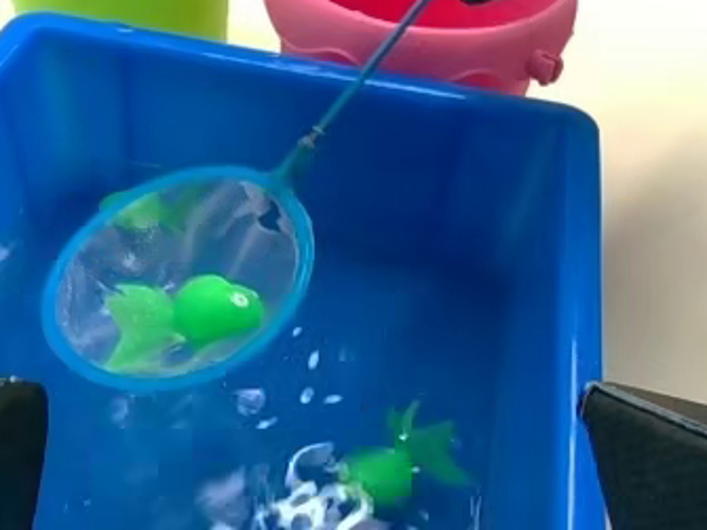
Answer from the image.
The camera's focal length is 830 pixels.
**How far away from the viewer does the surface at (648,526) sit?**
Approx. 8.3 cm

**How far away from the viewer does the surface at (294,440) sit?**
Approx. 23.1 cm

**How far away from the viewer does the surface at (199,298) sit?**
Approx. 20.7 cm

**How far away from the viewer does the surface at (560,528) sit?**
Approx. 15.6 cm

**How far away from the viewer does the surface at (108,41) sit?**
Approx. 27.3 cm

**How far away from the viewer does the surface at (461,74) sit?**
Approx. 29.4 cm

